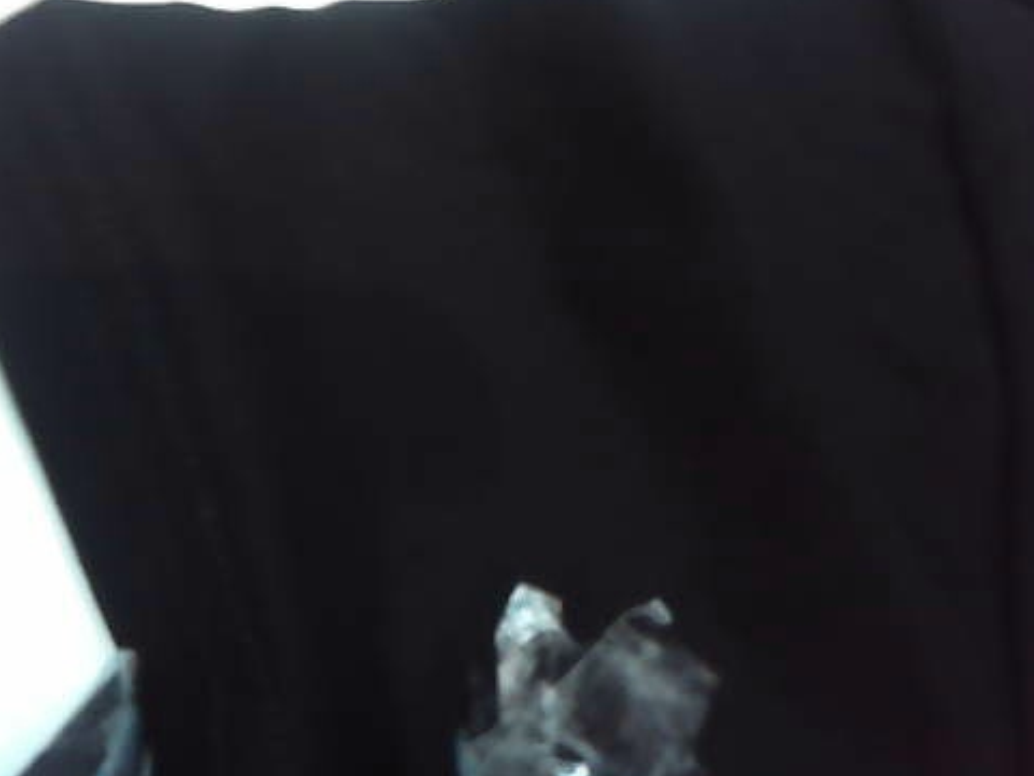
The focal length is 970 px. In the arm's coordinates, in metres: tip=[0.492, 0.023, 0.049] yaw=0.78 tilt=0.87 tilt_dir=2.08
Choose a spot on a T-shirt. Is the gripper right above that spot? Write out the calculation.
T-shirt: at (584, 276)
Spot straight below the gripper: (264, 700)
Error right in the image ≈ 0.041 m
Error up in the image ≈ 0.055 m
Image right, in the arm's axes = (cos(yaw), sin(yaw)) = (cos(0.78), sin(0.78)) = (0.711, 0.703)
Image up, in the arm's axes = (-sin(yaw), cos(yaw)) = (-0.703, 0.711)
Move = error right × image right + error up × image up = 0.041 × (0.711, 0.703) + 0.055 × (-0.703, 0.711) = (-0.010, 0.068) m
Goal = tip + move = (0.492, 0.023) + (-0.010, 0.068) = (0.482, 0.091) m
Length of the move = √((-0.010)² + 0.068²) = 0.069 m
Lined up (within 0.02 m)? 0.069 ≥ 0.02, so no
